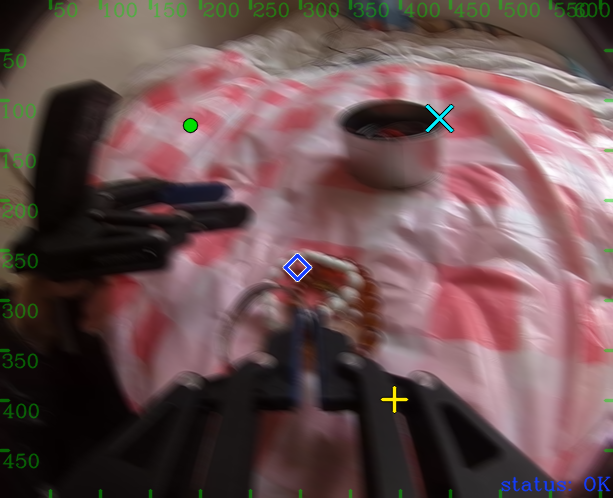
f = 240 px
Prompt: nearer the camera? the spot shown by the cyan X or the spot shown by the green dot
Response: The spot shown by the cyan X is in front.

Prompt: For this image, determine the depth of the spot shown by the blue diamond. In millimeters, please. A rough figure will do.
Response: 172mm.

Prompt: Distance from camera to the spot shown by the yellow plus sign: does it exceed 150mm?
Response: No

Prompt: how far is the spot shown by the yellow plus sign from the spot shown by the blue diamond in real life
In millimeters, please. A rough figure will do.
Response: My estimate is 121mm.

